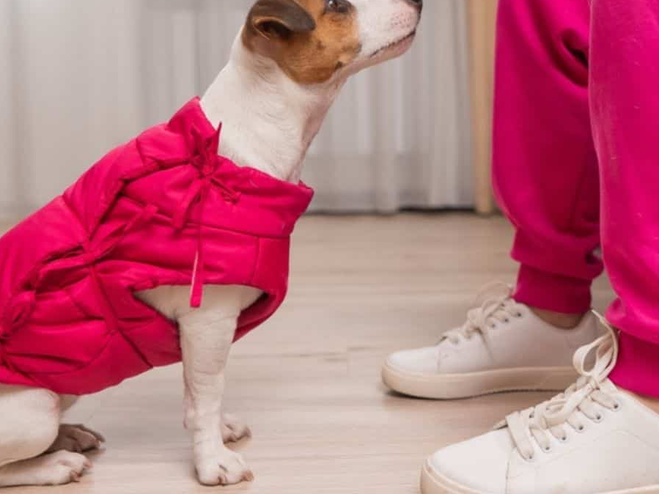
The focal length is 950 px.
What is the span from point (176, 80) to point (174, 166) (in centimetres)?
215

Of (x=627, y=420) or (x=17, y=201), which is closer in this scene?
(x=627, y=420)

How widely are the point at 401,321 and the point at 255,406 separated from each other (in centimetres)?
51

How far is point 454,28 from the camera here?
120 inches

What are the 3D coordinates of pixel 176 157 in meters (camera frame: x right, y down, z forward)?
(-0.16, -0.09, 1.00)

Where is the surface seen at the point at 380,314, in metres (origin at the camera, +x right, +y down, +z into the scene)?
(0.09, 0.13, 1.79)

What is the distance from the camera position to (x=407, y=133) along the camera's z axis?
10.3 ft

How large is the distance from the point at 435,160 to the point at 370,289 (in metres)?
1.16

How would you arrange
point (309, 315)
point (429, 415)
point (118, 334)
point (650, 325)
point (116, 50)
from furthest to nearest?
point (116, 50), point (309, 315), point (429, 415), point (118, 334), point (650, 325)

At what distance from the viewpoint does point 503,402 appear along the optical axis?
1272mm

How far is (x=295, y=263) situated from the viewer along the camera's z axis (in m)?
2.33

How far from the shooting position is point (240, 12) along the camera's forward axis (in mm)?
3043

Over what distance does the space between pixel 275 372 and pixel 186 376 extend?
0.41 m

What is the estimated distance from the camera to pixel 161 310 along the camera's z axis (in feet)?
3.35

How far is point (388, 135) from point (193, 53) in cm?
69

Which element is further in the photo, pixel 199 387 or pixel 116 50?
pixel 116 50

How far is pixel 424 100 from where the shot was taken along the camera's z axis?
3083mm

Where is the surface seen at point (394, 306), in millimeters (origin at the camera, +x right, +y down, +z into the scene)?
(127, 115, 1859)

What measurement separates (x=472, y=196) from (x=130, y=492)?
2304 mm

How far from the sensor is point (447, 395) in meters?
1.28

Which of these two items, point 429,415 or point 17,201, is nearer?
point 429,415

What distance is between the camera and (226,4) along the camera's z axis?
3005 mm

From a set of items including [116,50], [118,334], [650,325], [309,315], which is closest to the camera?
[650,325]
